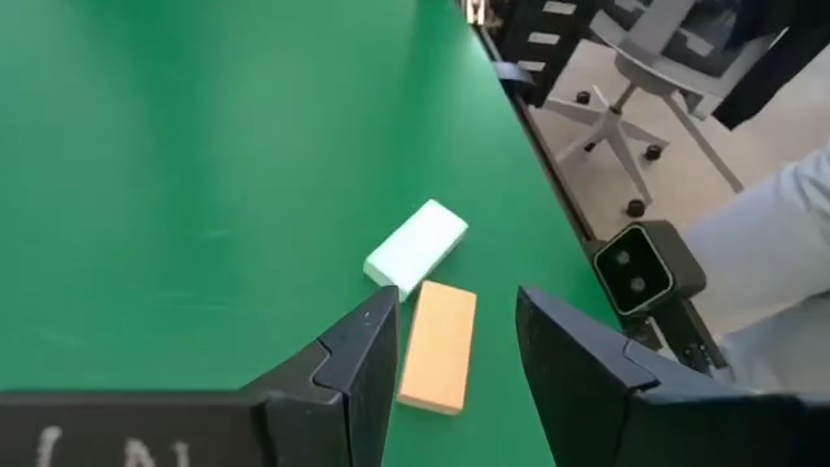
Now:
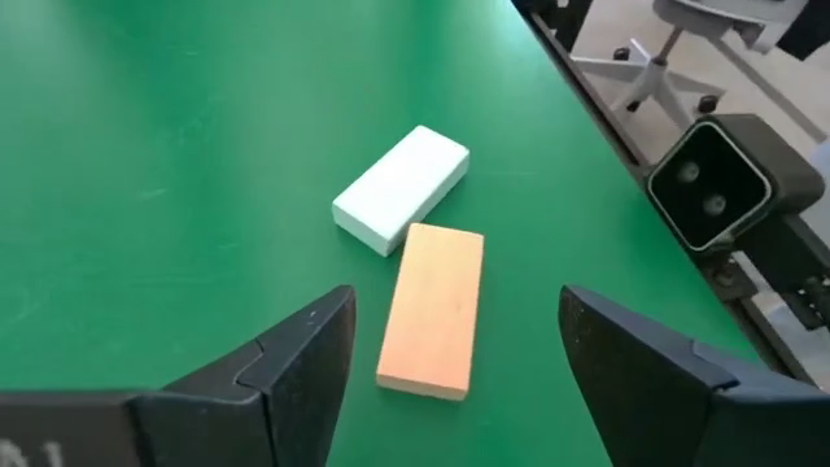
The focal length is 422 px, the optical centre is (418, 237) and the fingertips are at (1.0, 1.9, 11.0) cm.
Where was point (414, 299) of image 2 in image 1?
[426, 339]
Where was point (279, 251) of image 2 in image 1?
[319, 293]
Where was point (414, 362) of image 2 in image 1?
[425, 386]
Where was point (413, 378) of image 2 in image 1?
[424, 397]
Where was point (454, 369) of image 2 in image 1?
[453, 392]
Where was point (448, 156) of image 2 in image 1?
[452, 228]
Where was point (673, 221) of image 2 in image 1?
[610, 290]
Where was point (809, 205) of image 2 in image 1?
[697, 293]
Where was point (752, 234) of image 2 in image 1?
[660, 308]
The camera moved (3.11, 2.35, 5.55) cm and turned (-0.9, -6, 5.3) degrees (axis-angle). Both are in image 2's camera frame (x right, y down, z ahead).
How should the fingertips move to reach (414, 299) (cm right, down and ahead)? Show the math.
In image 1: (426, 339)
Lens distortion: small
Without the rotation = (426, 339) rotated by (0.9, 6, -5.3) degrees = (479, 330)
Disparity in x = 479 - 414 = 65 px
Pixels from centre = 479 - 418 = 61 px
Depth = (focal length * move right - pixels from centre * move ahead) / disparity = (422 * 3.11 - 61 * 5.55) / 65 = (1312.42 - 338.55) / 65 = 973.87 / 65 = 15.0 cm
Right of the camera = (x - centre x) * depth / focal length = (414 - 418) * 15.0 / 422 = -0.1 cm
Down from the camera = (y - centre y) * depth / focal length = (299 - 237) * 15.0 / 422 = 2.2 cm
From the fingertips = (right, down, depth) - fingertips = (-0.1, 2.2, 15.0) - (1.0, 1.9, 11.0) = (-1.1, 0.3, 4.0) cm
Between the fingers? no
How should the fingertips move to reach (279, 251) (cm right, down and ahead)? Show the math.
In image 1: (319, 293)
Lens distortion: small
Without the rotation = (319, 293) rotated by (0.9, 6, -5.3) degrees = (370, 292)
Disparity in x = 370 - 279 = 91 px
Pixels from centre = 370 - 418 = -48 px
Depth = (focal length * move right - pixels from centre * move ahead) / disparity = (422 * 3.11 - (-48) * 5.55) / 91 = (1312.42 - (-266.4)) / 91 = 1578.82 / 91 = 17.3 cm
Right of the camera = (x - centre x) * depth / focal length = (279 - 418) * 17.3 / 422 = -5.7 cm
Down from the camera = (y - centre y) * depth / focal length = (251 - 237) * 17.3 / 422 = 0.6 cm
From the fingertips = (right, down, depth) - fingertips = (-5.7, 0.6, 17.3) - (1.0, 1.9, 11.0) = (-6.7, -1.3, 6.3) cm
Between the fingers? no
